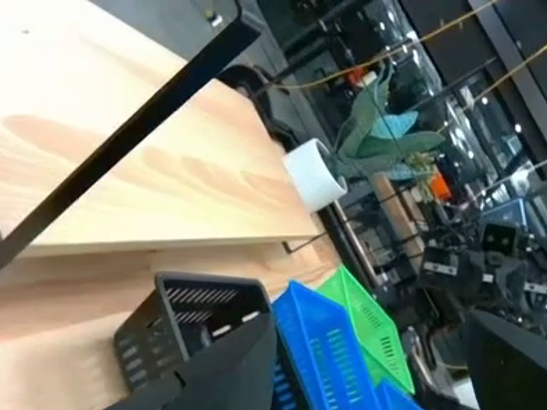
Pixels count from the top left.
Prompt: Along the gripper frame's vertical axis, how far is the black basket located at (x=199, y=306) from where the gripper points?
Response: down: 7.9 cm

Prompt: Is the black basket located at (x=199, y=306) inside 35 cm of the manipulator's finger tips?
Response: yes

